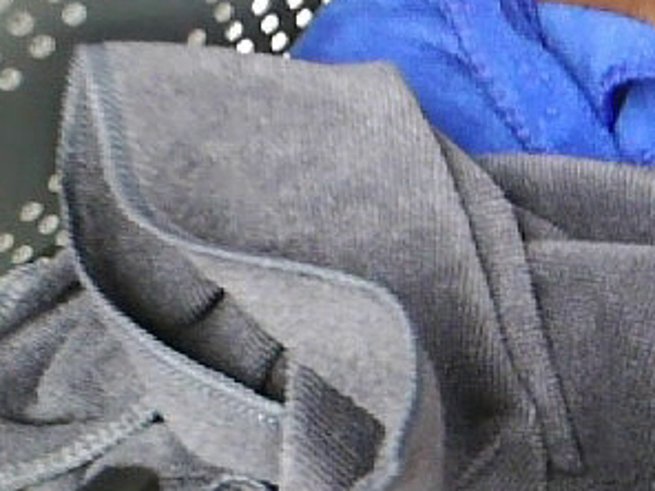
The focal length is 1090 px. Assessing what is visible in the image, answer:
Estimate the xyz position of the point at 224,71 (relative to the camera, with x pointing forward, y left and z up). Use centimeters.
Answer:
(22.8, 2.1, 3.6)

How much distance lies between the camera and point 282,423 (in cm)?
22.4

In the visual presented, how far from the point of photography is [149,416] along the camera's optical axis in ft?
0.907

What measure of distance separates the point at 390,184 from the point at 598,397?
6.1 cm

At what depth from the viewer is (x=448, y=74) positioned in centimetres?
27.3

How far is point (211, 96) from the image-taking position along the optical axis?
8.91 inches

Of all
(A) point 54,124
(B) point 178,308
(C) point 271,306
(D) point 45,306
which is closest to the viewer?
(C) point 271,306

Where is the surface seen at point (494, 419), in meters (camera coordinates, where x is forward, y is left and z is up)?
(0.225, -0.035, -0.036)

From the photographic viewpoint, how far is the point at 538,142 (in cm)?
26.5

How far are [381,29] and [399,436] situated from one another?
14.2cm

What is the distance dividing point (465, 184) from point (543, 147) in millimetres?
43

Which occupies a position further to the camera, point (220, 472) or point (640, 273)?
point (220, 472)

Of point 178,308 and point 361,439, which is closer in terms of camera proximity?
point 361,439

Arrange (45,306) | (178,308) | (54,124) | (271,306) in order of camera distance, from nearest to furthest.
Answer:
(271,306) < (178,308) < (54,124) < (45,306)

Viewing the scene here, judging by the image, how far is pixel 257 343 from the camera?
23.7 centimetres

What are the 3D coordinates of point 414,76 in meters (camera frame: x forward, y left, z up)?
(0.275, -0.022, 0.043)

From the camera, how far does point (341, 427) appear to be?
220 mm

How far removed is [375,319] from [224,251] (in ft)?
0.100

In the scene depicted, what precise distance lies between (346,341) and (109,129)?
2.53 inches

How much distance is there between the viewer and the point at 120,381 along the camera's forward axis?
0.927ft

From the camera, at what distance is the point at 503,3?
0.908 feet

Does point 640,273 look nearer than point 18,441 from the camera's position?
Yes

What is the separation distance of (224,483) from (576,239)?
0.101 m
